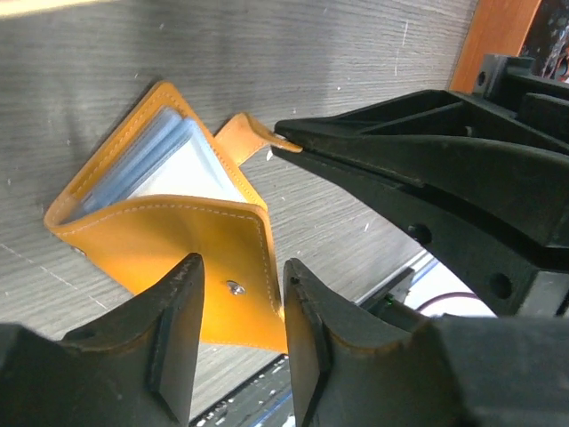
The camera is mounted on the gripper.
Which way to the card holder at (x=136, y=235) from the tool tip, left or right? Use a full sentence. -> The side of the gripper that the card holder at (x=136, y=235) is on is the left.
